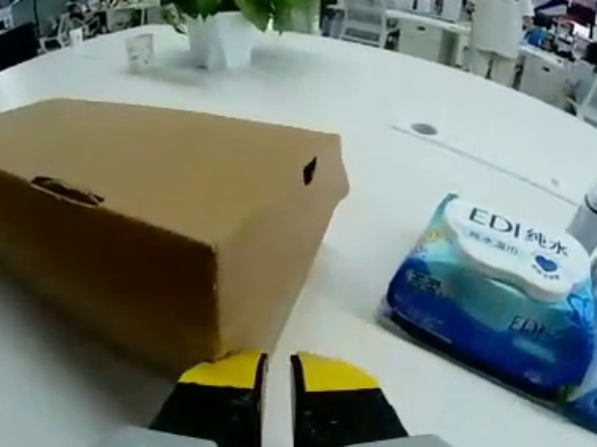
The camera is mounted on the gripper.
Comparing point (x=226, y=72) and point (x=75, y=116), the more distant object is point (x=226, y=72).
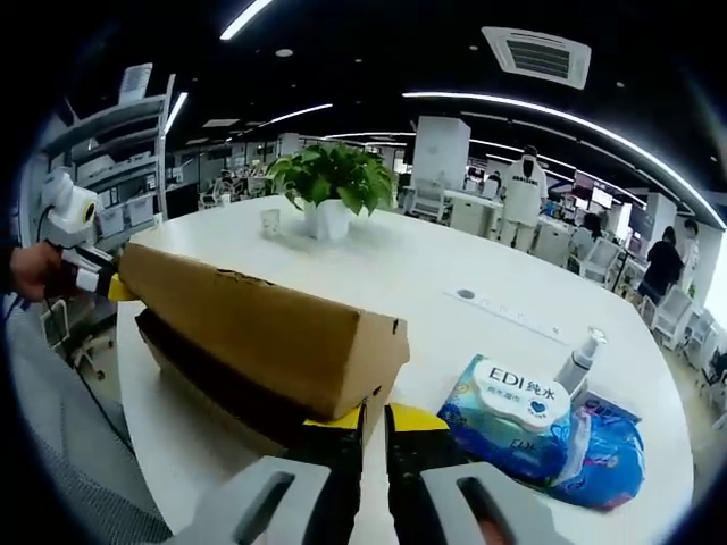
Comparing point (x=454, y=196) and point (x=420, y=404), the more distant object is point (x=454, y=196).
